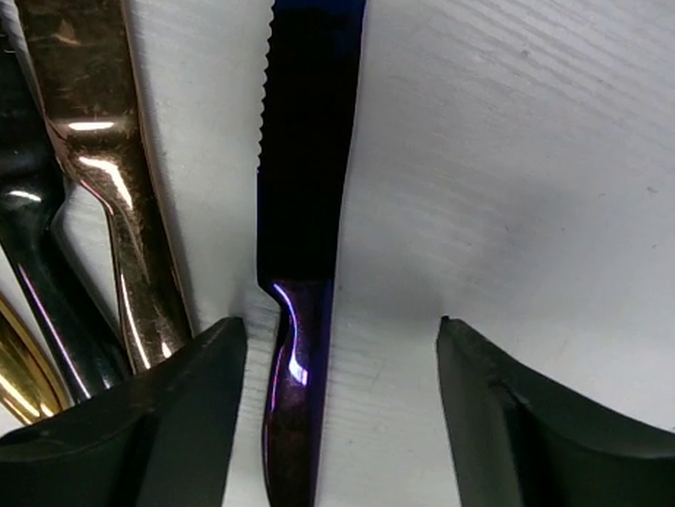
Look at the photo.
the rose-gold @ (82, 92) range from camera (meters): 0.113
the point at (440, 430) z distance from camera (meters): 0.175
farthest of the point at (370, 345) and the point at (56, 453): point at (370, 345)
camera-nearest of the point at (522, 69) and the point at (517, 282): point at (522, 69)
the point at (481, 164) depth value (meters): 0.130
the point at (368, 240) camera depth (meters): 0.138
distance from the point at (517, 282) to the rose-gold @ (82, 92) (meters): 0.111
